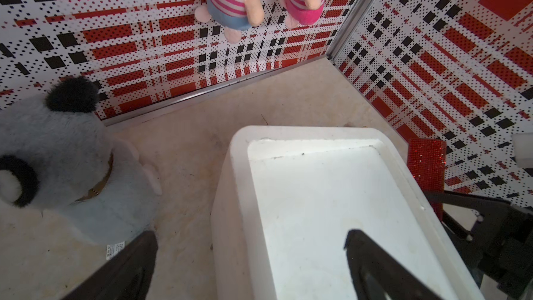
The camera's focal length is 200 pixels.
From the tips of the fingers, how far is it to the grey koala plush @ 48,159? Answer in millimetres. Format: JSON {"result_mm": 214}
